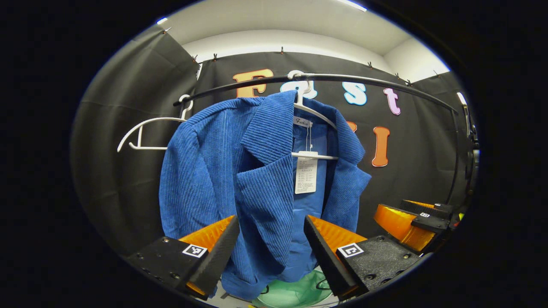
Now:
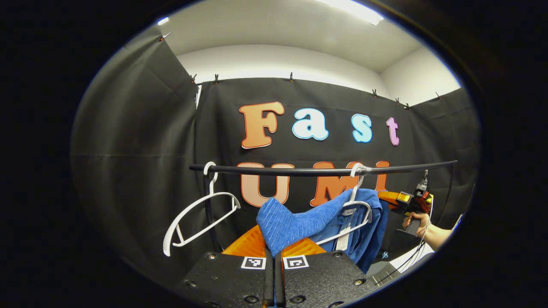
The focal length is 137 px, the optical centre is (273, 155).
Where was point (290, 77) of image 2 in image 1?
[281, 50]
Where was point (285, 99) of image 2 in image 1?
[275, 67]
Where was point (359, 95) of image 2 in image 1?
[353, 65]
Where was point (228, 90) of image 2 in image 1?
[224, 64]
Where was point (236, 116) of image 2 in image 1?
[230, 83]
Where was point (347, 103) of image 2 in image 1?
[339, 71]
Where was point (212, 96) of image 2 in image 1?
[211, 70]
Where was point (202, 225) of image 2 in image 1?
hidden
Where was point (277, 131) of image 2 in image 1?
[265, 92]
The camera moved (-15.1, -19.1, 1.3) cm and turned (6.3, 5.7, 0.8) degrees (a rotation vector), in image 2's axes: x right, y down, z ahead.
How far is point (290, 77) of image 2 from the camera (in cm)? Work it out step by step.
Same point in image 1: (281, 50)
Lens distortion: too large to triangulate
Depth by eye ≈ 85.2 cm
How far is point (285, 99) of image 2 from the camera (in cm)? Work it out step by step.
Same point in image 1: (275, 67)
Lens distortion: too large to triangulate
Depth by eye ≈ 80.9 cm
